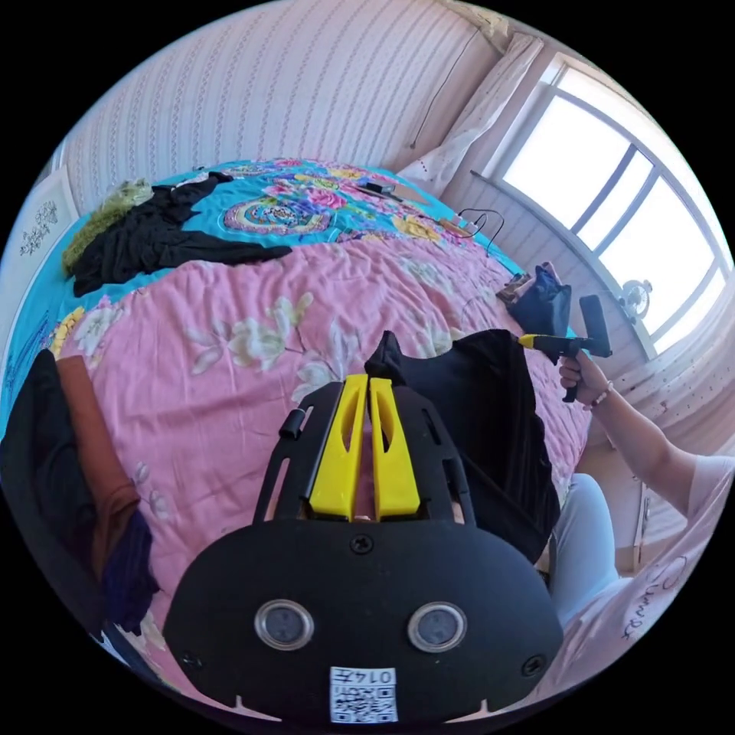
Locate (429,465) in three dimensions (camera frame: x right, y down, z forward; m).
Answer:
(0.022, 0.033, 0.072)

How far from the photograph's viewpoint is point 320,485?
0.07 meters

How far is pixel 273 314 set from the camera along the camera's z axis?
28.2 cm

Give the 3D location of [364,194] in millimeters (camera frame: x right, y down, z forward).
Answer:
(-18, -706, 665)

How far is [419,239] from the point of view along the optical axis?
1.899ft

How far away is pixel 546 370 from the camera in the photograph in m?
0.47

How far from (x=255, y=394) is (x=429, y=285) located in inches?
15.77

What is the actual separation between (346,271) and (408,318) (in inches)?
5.70

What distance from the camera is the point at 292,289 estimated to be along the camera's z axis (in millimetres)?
312

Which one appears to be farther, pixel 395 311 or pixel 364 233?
pixel 364 233

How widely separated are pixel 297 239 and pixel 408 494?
49.8 centimetres

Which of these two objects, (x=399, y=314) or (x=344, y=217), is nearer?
(x=399, y=314)

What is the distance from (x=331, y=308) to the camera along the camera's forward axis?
0.31 m

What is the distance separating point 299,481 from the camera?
6.6 centimetres

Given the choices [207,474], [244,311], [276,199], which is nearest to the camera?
[207,474]

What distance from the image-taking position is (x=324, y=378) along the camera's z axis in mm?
259

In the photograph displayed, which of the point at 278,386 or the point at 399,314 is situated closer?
the point at 278,386

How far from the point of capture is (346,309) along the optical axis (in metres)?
0.32

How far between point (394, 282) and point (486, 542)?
42.4 cm

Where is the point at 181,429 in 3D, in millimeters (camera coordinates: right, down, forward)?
(-204, 58, 175)

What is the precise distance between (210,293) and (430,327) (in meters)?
0.38

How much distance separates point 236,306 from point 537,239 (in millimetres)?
1670

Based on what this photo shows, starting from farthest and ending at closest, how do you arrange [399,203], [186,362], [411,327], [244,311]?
[399,203]
[411,327]
[244,311]
[186,362]
